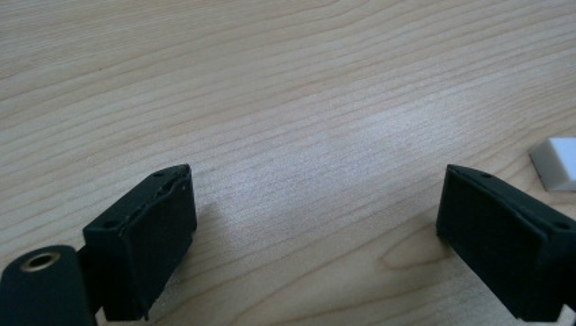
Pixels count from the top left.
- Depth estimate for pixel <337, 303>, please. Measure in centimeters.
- Close to 9 centimeters.
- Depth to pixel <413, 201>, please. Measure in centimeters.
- The depth is 10 centimeters.
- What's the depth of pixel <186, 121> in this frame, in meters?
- Estimated at 0.12 meters.
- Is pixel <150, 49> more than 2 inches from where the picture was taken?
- yes
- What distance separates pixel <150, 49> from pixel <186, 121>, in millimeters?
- About 49 millimeters, straight-line.
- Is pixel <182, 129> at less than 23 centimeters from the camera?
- yes
